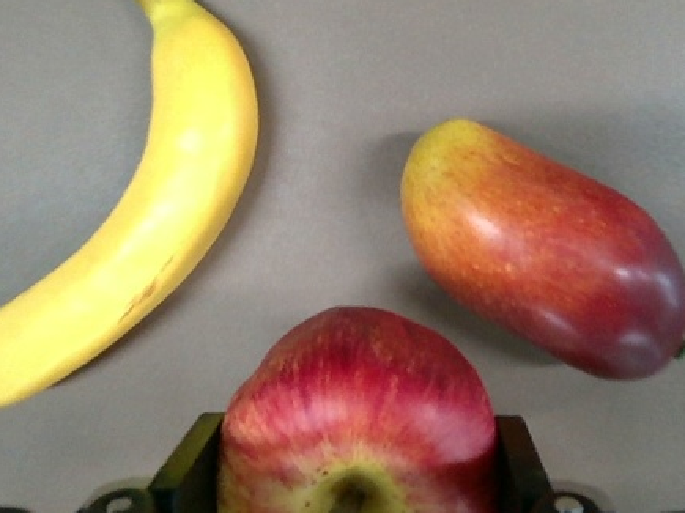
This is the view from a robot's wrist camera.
apple (x, y)	(356, 458)
lens-to-spot at pixel (514, 217) distance	19.7 cm
